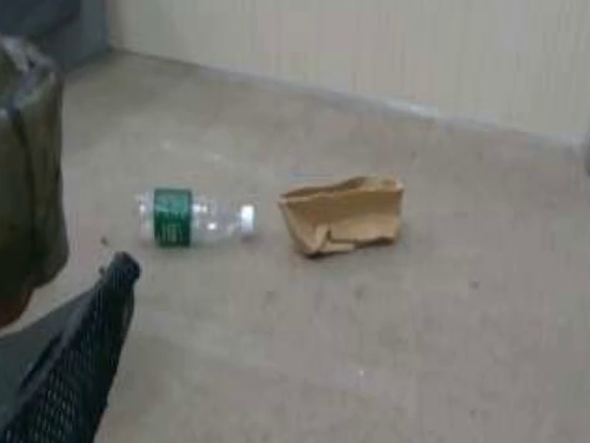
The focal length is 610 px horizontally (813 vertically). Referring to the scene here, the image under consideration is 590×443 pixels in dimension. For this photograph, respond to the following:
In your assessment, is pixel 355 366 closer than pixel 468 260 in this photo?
Yes

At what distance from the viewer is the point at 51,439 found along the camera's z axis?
90 mm

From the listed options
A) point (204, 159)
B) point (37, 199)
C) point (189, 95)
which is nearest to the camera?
point (37, 199)

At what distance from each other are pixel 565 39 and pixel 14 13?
3.678 feet

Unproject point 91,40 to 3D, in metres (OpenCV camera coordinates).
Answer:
(-0.487, -0.323, 1.568)

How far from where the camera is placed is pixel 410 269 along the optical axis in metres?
0.894

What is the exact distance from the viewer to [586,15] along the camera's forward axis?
1255mm

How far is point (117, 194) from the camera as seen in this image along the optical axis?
1.046 m

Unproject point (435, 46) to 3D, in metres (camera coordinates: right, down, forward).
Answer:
(0.317, -0.291, 1.381)

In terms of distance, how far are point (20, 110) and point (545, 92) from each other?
1128 mm

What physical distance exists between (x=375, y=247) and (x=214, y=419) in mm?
384

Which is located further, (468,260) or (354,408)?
(468,260)

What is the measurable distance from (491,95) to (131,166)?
0.782 meters

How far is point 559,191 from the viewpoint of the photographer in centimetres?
113.8

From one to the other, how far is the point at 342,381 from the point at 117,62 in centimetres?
112.2

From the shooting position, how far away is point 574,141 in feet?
4.359

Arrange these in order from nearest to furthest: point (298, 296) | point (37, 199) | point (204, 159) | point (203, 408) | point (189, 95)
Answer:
point (37, 199)
point (203, 408)
point (298, 296)
point (204, 159)
point (189, 95)

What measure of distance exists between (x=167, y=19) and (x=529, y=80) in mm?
879

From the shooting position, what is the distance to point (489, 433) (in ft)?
2.064

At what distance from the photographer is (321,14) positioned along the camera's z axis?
1.451 m

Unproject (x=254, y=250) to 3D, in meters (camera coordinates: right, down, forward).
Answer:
(-0.057, 0.035, 0.916)

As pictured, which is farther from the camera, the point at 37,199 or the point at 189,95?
the point at 189,95

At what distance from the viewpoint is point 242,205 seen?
1032 mm
